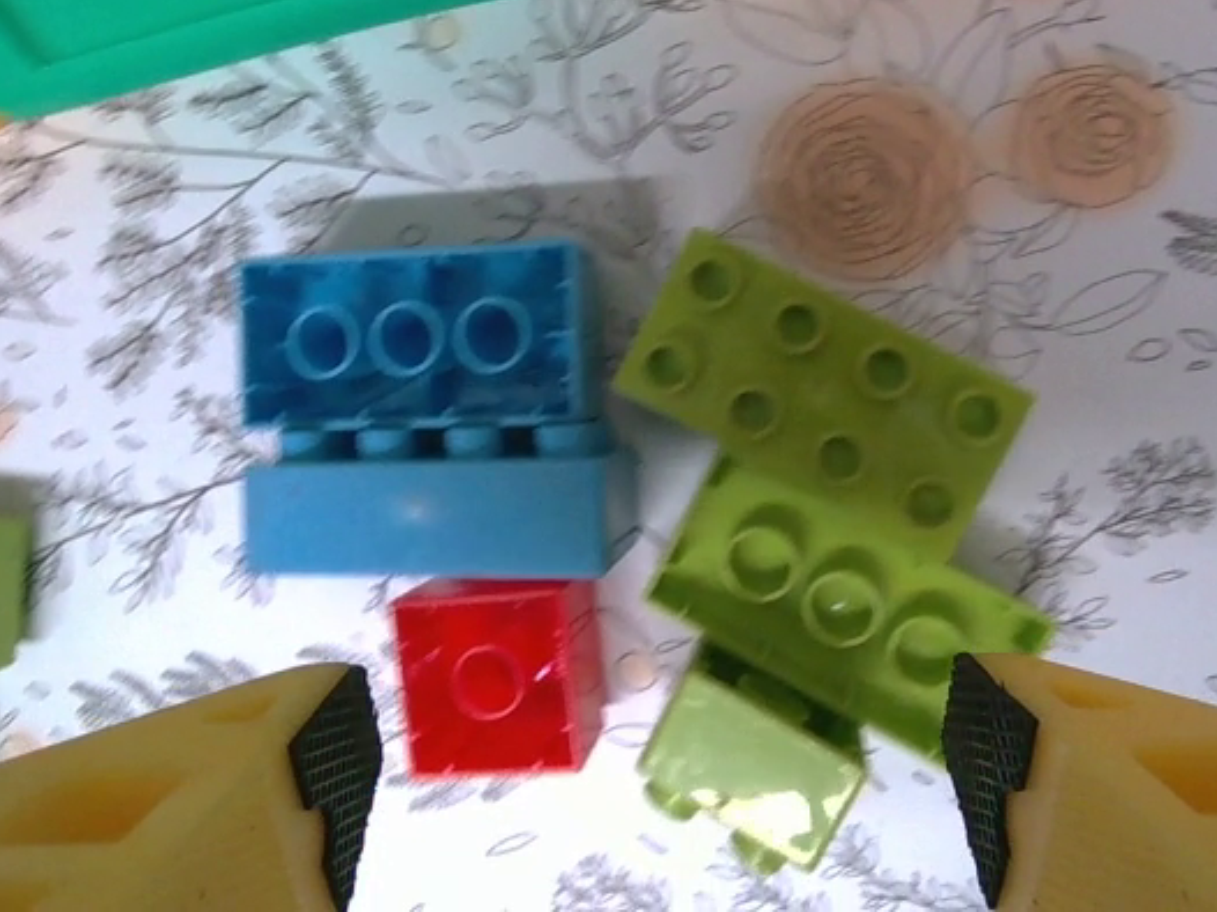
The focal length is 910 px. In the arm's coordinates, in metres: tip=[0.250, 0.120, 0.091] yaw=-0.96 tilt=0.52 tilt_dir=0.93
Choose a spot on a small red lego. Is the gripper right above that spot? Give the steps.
Small red lego: at (498, 677)
Going straight down, the gripper lands at: (725, 573)
Gap right in the picture ≈ -0.038 m
Gap up in the picture ≈ -0.016 m
Picture right, in the arm's axes = (cos(yaw), sin(yaw)) = (cos(-0.96), sin(-0.96)) = (0.574, -0.819)
Picture up, in the arm's axes = (-sin(yaw), cos(yaw)) = (0.819, 0.574)
Move = gap right × picture right + gap up × picture up = -0.038 × (0.574, -0.819) + (-0.016) × (0.819, 0.574) = (-0.035, 0.022) m
New position = tip + move = (0.250, 0.120) + (-0.035, 0.022) = (0.215, 0.142) m
Length of the move = √((-0.035)² + 0.022²) = 0.041 m
Lined up (within 0.02 m)? 0.041 ≥ 0.02, so no
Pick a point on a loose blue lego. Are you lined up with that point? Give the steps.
Loose blue lego: at (422, 392)
Going straight down, the gripper lands at: (725, 573)
Gap right in the picture ≈ -0.053 m
Gap up in the picture ≈ 0.033 m
Picture right, in the arm's axes = (cos(yaw), sin(yaw)) = (cos(-0.96), sin(-0.96)) = (0.574, -0.819)
Picture up, in the arm's axes = (-sin(yaw), cos(yaw)) = (0.819, 0.574)
Move = gap right × picture right + gap up × picture up = -0.053 × (0.574, -0.819) + 0.033 × (0.819, 0.574) = (-0.003, 0.062) m
New position = tip + move = (0.250, 0.120) + (-0.003, 0.062) = (0.247, 0.182) m
Length of the move = √((-0.003)² + 0.062²) = 0.062 m
Lined up (within 0.02 m)? 0.062 ≥ 0.02, so no
